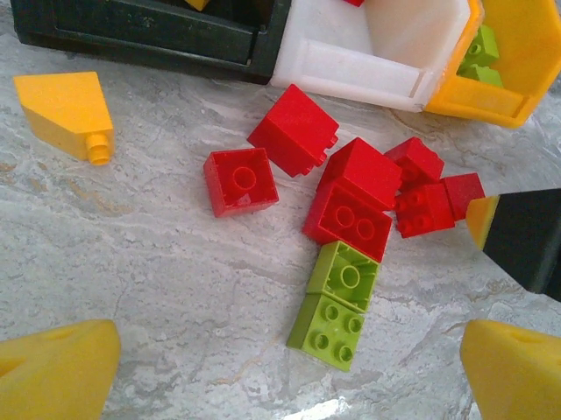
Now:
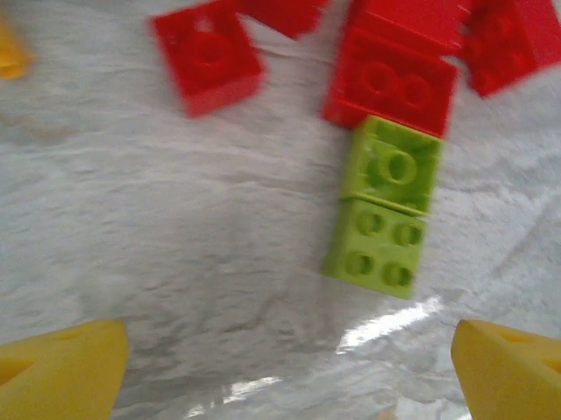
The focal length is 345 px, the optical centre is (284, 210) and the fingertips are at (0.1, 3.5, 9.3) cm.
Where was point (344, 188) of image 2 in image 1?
[310, 284]
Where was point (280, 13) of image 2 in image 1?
[288, 161]
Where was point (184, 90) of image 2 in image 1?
[224, 202]
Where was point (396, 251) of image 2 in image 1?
[343, 335]
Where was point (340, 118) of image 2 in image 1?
[315, 236]
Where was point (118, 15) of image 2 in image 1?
[180, 136]
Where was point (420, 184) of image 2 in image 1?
[363, 291]
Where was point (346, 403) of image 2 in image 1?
out of view
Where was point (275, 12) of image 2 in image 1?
[286, 160]
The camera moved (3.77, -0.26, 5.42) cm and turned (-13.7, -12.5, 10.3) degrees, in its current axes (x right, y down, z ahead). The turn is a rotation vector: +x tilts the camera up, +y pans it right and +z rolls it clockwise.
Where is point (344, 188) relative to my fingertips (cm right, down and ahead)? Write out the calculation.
Same point in image 1: (310, 284)
Lens distortion: small
Without the rotation = (310, 284) rotated by (13.7, 12.5, -10.3) degrees = (393, 189)
Shift in x = 393 - 344 = 49 px
Pixels from centre = 393 - 284 = 109 px
Depth = (focal length · move right - pixels from centre · move ahead) / shift = (345 · 3.77 - 109 · 5.42) / 49 = (1300.65 - 590.78) / 49 = 709.87 / 49 = 14.5 cm
Right of the camera = (x - centre x) · depth / focal length = (344 - 284) · 14.5 / 345 = 2.5 cm
Down from the camera = (y - centre y) · depth / focal length = (188 - 210) · 14.5 / 345 = -0.9 cm
Offset = (right, down, depth) - fingertips = (2.5, -0.9, 14.5) - (0.1, 3.5, 9.3) = (2.4, -4.4, 5.2) cm
Between the fingers? no
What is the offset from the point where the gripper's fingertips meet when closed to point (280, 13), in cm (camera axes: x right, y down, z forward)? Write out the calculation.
Same point in image 1: (288, 161)
Lens distortion: small
Without the rotation = (288, 161) rotated by (13.7, 12.5, -10.3) degrees = (350, 63)
Shift in x = 350 - 280 = 70 px
Pixels from centre = 350 - 284 = 66 px
Depth = (focal length · move right - pixels from centre · move ahead) / shift = (345 · 3.77 - 66 · 5.42) / 70 = (1300.65 - 357.72) / 70 = 942.93 / 70 = 13.5 cm
Right of the camera = (x - centre x) · depth / focal length = (280 - 284) · 13.5 / 345 = -0.2 cm
Down from the camera = (y - centre y) · depth / focal length = (13 - 210) · 13.5 / 345 = -7.7 cm
Offset = (right, down, depth) - fingertips = (-0.2, -7.7, 13.5) - (0.1, 3.5, 9.3) = (-0.3, -11.2, 4.2) cm
Between the fingers? no
